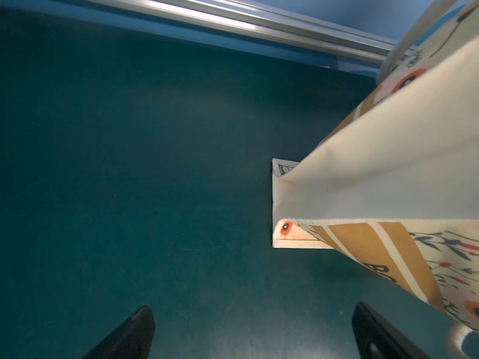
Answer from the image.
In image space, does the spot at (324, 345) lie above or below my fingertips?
below
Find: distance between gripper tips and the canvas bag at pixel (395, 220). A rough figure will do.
around 14 cm
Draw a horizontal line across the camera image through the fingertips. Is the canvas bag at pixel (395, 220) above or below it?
above
